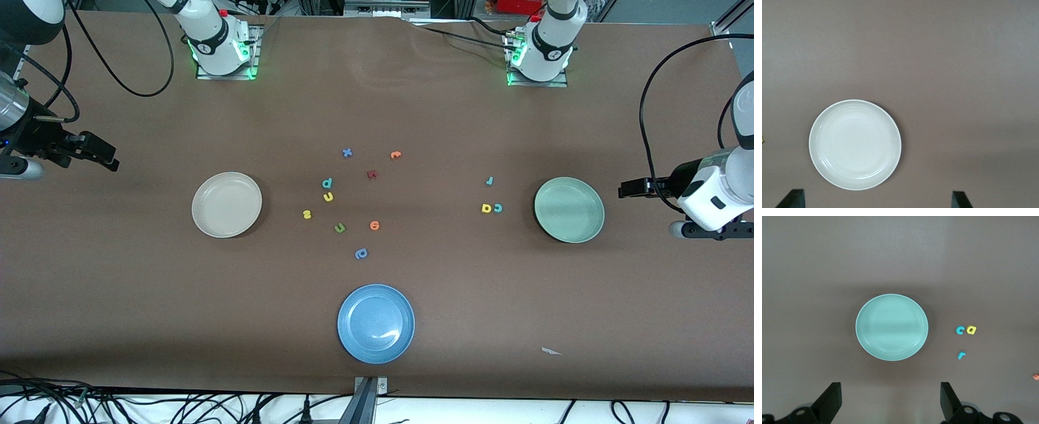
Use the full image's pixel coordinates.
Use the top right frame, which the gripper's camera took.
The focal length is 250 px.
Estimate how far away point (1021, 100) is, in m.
0.537
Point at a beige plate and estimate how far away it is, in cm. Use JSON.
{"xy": [854, 144], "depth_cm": 55.2}
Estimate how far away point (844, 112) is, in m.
0.541
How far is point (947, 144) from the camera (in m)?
0.552
